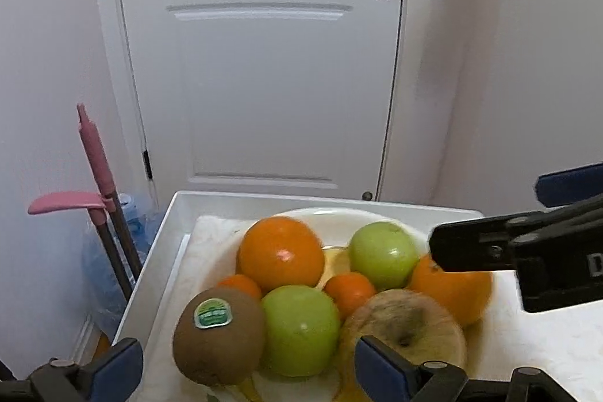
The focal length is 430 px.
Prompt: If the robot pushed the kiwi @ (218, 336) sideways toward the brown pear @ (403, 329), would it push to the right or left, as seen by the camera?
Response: right

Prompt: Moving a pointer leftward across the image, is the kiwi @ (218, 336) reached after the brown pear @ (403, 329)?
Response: yes

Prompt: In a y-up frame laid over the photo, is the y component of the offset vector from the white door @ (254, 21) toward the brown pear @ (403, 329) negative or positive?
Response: negative

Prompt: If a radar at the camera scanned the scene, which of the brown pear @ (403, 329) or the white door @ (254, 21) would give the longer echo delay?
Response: the white door

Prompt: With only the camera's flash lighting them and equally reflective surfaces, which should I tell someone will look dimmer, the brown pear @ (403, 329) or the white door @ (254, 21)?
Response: the white door

